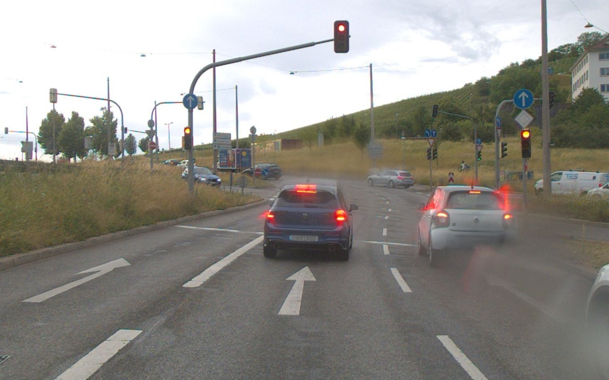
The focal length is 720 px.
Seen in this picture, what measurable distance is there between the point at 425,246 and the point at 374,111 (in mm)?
61698

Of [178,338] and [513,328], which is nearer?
[178,338]

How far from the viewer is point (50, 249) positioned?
44.2 ft

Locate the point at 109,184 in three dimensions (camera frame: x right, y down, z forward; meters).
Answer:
(-5.29, -0.15, 19.29)

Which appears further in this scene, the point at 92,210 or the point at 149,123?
the point at 149,123

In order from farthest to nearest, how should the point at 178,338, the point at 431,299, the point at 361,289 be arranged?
the point at 361,289, the point at 431,299, the point at 178,338

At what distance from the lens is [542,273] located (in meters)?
13.1

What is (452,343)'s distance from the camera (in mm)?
7124

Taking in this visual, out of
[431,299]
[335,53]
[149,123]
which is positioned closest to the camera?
[431,299]

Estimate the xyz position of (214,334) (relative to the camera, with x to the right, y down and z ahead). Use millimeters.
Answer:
(-918, 1400, 7263)

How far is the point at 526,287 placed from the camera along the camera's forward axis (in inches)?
434

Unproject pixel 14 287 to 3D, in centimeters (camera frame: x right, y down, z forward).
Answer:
(-404, 130, 986)

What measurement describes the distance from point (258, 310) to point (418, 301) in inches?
90.1

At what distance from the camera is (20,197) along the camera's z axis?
14158 millimetres

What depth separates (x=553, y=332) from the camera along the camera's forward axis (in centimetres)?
767

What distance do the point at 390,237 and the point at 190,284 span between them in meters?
11.4

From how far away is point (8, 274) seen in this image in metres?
11.0

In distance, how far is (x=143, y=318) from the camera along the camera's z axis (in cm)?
788

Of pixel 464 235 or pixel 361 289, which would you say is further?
pixel 464 235

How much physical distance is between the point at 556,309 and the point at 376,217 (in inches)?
811

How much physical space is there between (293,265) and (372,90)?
65144 mm

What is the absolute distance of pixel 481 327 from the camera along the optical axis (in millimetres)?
7930

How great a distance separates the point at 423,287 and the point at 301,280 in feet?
6.28
